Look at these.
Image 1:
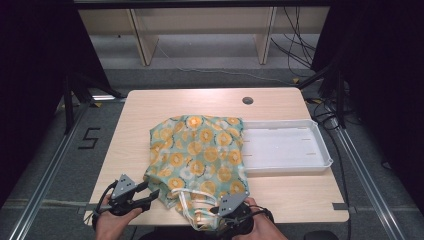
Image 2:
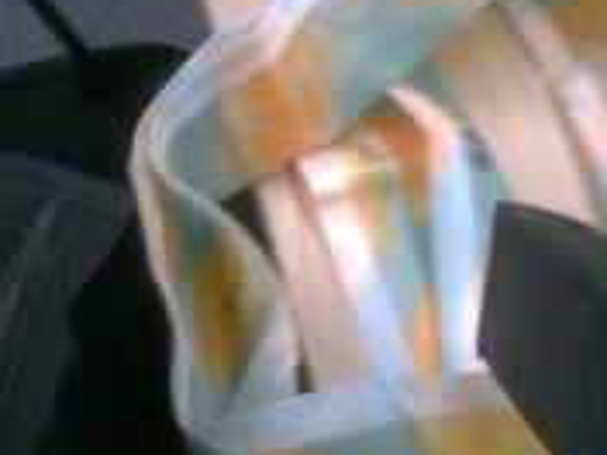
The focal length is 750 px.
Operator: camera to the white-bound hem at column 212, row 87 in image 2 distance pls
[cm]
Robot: 14.5 centimeters
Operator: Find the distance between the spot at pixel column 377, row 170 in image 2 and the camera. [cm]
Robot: 15.8 centimeters
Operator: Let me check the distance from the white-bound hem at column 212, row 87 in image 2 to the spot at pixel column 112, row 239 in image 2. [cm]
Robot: 9.2 centimeters
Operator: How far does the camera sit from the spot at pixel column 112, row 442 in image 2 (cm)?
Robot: 18.8 centimeters
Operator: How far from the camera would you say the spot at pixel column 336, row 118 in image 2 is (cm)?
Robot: 15.9 centimeters
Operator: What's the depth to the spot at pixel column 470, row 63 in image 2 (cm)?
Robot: 17.2 centimeters
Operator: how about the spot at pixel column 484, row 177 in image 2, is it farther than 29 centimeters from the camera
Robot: No
